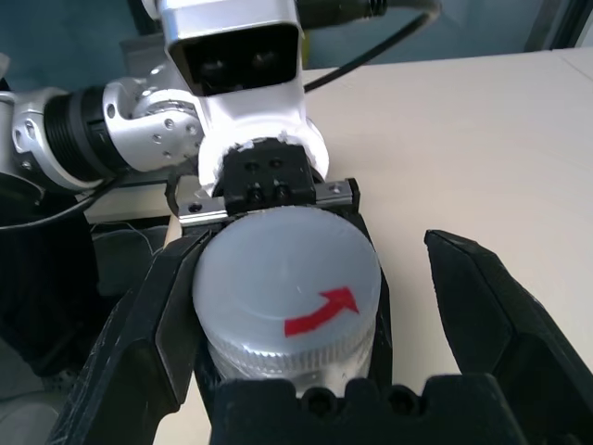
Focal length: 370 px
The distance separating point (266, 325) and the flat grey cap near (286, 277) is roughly 0.016 m.
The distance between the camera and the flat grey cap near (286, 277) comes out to 0.103 m.
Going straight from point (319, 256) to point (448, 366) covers 0.203 m.
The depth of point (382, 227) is 0.358 m.
